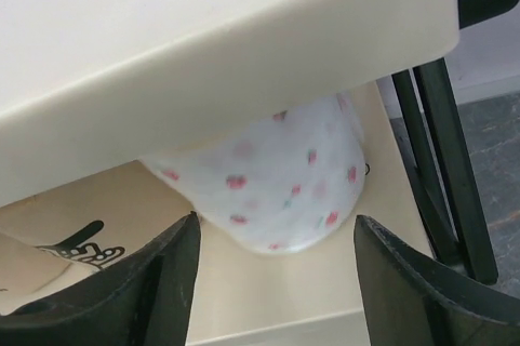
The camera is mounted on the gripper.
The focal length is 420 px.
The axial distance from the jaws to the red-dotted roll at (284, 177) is 4.8 centimetres.
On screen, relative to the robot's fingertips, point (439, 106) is higher.
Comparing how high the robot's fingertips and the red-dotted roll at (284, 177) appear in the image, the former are lower.
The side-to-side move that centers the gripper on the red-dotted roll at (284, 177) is 0.3 centimetres right.
